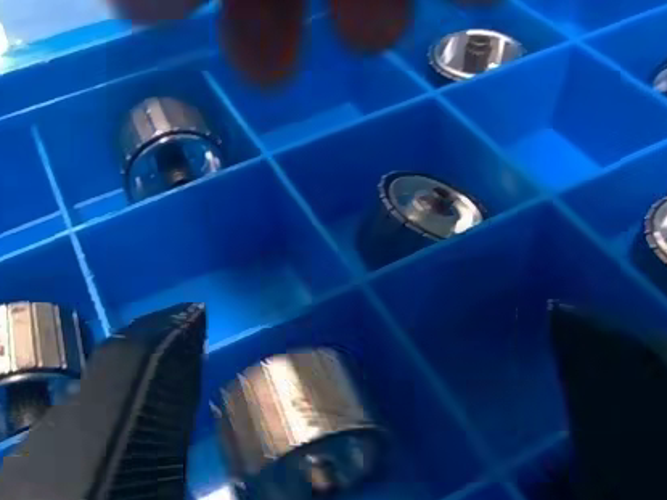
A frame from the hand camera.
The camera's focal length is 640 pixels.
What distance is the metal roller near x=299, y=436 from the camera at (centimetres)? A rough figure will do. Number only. 12
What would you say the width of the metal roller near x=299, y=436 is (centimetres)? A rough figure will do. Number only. 3
